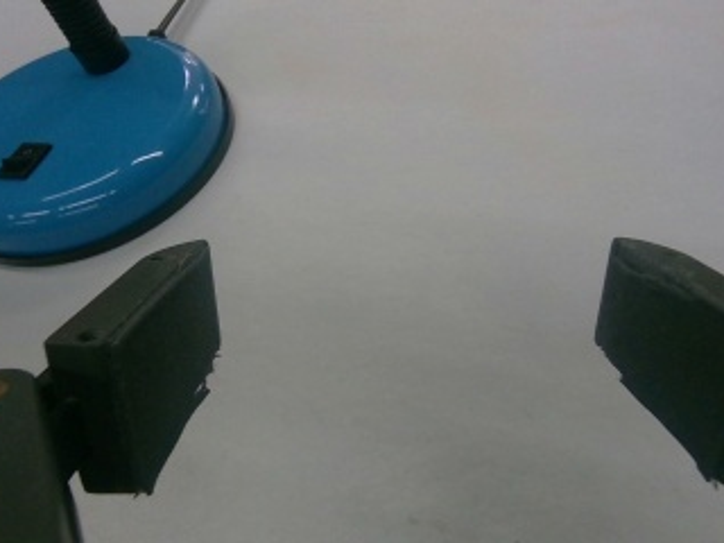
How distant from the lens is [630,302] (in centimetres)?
8.6

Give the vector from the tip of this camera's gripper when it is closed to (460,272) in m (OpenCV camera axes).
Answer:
(0.025, -0.006, 0.067)

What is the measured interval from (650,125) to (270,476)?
8.13 inches

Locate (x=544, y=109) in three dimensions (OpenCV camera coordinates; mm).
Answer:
(84, -75, 224)

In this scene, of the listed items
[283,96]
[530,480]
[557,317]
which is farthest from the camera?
[283,96]

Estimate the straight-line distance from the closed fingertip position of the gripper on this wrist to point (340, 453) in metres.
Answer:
0.06

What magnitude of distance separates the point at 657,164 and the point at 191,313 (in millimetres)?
192

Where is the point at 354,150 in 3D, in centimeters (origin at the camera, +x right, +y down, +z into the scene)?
(-0.3, -5.5, 22.5)

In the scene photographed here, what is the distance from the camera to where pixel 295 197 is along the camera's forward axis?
213mm

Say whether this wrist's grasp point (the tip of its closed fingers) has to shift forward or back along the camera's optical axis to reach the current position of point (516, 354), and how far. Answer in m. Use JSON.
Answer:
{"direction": "forward", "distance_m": 0.046}

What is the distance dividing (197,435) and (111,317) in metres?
0.10

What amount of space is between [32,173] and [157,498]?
0.483 ft

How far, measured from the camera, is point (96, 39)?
236mm

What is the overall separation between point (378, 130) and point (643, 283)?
0.17m

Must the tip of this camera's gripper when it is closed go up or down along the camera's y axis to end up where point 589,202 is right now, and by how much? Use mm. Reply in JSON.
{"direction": "up", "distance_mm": 33}

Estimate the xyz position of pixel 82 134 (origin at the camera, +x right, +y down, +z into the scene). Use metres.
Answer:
(-0.123, -0.061, 0.219)

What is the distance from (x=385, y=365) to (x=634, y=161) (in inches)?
5.26

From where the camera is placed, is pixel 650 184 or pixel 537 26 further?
pixel 537 26

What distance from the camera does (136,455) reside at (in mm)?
70

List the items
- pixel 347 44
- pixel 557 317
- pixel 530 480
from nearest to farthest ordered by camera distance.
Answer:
pixel 530 480 < pixel 557 317 < pixel 347 44

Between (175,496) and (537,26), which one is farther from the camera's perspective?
(537,26)

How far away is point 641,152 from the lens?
0.20 m

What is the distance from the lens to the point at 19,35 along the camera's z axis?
0.34m

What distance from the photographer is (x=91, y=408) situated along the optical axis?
6.8 cm

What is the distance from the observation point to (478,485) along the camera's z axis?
13.7 cm

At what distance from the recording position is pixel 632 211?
0.18 meters
